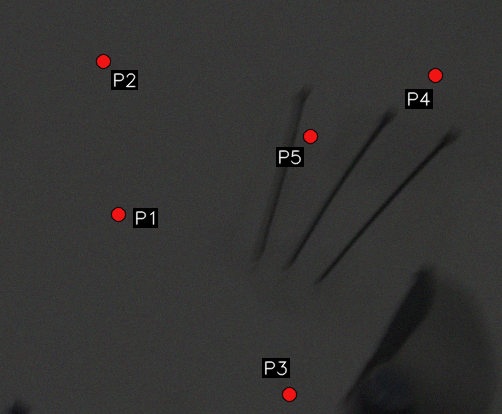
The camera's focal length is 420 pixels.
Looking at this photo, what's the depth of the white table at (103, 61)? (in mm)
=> about 271mm
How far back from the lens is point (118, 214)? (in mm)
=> about 269mm
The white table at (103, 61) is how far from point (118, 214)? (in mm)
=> about 101mm
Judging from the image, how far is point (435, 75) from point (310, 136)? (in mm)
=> about 64mm
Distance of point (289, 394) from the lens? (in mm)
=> about 246mm
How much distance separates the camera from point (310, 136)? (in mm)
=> about 247mm
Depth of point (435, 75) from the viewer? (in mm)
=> about 236mm
